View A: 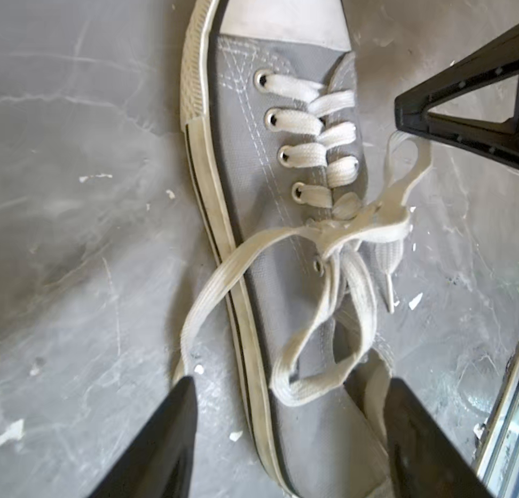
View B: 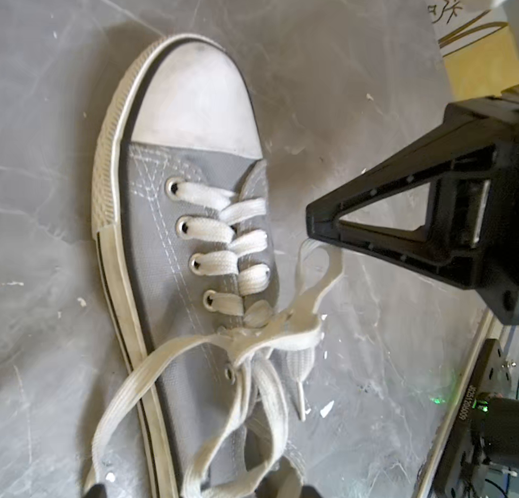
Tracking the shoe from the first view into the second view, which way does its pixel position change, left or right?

Left.

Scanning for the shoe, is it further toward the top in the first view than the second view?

Yes.

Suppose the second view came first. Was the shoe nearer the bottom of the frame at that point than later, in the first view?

Yes.

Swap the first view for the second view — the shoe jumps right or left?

Left.

